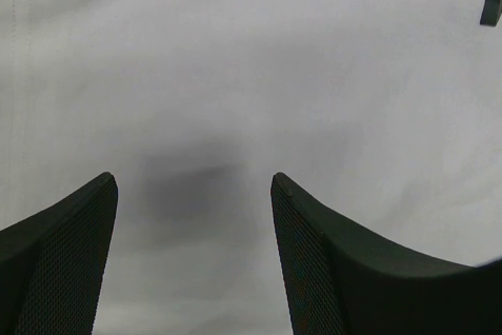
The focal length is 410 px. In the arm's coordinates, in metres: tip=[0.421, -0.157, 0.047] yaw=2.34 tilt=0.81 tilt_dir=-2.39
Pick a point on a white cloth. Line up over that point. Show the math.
White cloth: at (191, 69)
Spot straight below the gripper: (193, 170)
Offset right in the image ≈ -0.001 m
Offset up in the image ≈ 0.042 m
Image right, in the arm's axes = (cos(yaw), sin(yaw)) = (cos(2.34), sin(2.34)) = (-0.696, 0.718)
Image up, in the arm's axes = (-sin(yaw), cos(yaw)) = (-0.718, -0.696)
Move = offset right * image right + offset up * image up = -0.001 * (-0.696, 0.718) + 0.042 * (-0.718, -0.696) = (-0.029, -0.030) m
Goal = tip + move = (0.421, -0.157) + (-0.029, -0.030) = (0.392, -0.187) m
Length of the move = sqrt((-0.029)^2 + (-0.030)^2) = 0.042 m
Lined up to begin with (within 0.02 m)? 0.042 >= 0.02, so no
